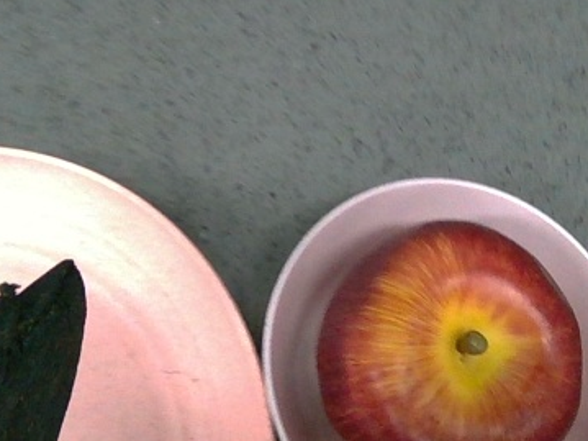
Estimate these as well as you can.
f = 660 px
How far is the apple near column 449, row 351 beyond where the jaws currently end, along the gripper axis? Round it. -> 5 centimeters.
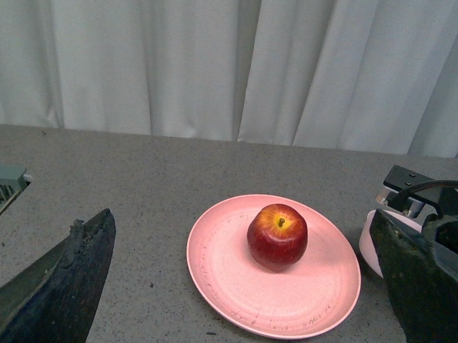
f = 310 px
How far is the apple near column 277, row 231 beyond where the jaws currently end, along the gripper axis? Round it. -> 21 centimeters.
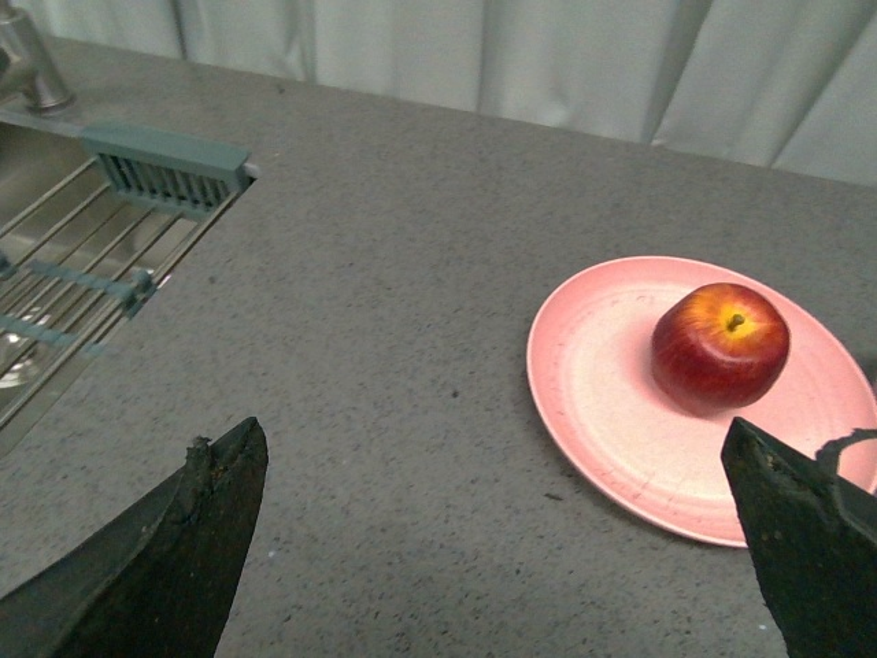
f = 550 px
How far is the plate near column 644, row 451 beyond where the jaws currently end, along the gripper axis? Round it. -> 19 centimeters.
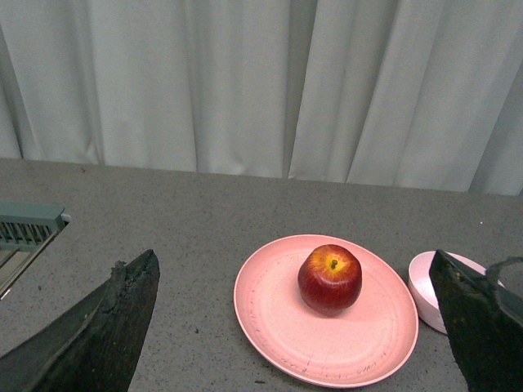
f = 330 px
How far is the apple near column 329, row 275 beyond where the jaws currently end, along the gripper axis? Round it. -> 21 centimeters.
